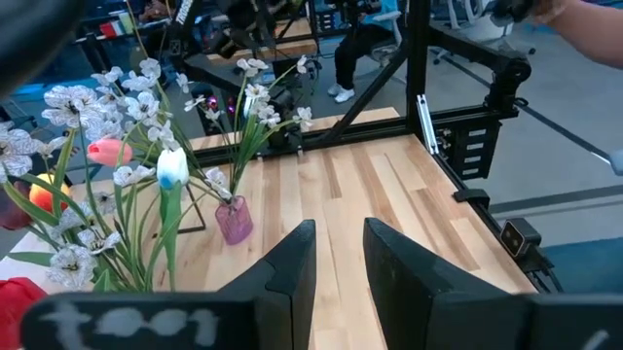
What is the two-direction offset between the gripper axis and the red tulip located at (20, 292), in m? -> Left: 0.166 m, then down: 0.059 m
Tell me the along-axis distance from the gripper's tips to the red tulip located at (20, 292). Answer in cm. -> Around 3.9 cm
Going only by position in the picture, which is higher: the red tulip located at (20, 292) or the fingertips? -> The fingertips
